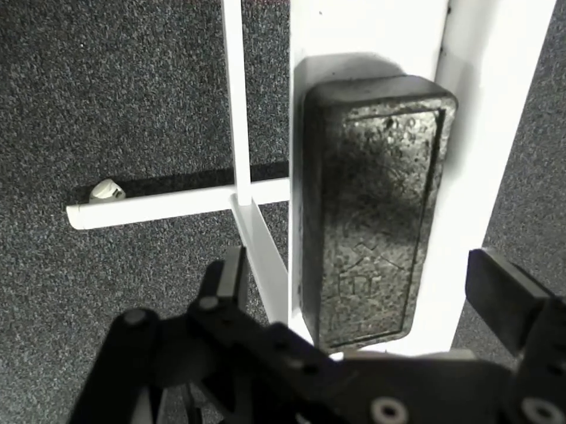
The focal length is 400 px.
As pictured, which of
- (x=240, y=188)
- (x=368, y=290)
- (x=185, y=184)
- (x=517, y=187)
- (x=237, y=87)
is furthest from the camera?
(x=517, y=187)

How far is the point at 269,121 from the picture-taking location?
0.980 m

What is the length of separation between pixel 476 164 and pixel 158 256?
3.306ft

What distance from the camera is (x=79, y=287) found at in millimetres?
1062

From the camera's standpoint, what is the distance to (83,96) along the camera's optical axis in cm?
84.0

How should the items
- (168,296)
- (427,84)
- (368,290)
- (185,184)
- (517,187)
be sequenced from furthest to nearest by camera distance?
(517,187) → (168,296) → (185,184) → (368,290) → (427,84)

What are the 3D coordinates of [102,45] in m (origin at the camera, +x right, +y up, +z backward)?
(-0.362, 0.336, -0.803)

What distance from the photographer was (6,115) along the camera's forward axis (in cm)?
81.8

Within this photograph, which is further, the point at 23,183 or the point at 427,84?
the point at 23,183

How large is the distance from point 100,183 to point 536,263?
5.055 ft

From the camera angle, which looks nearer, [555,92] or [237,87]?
[237,87]

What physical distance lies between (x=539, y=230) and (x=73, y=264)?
151.9cm

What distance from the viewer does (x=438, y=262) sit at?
20.5cm

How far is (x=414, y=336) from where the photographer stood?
22.9 cm

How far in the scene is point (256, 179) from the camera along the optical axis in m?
1.044

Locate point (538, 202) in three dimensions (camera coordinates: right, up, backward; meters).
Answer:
(0.867, 0.033, -1.388)

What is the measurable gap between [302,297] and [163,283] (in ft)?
3.295

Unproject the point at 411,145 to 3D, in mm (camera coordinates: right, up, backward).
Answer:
(47, 25, -149)

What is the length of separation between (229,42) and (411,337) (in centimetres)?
63.9

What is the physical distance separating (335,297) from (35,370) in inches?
51.05

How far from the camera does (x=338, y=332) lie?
7.60 inches

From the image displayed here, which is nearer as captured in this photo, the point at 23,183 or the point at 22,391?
the point at 23,183

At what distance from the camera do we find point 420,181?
0.159 metres
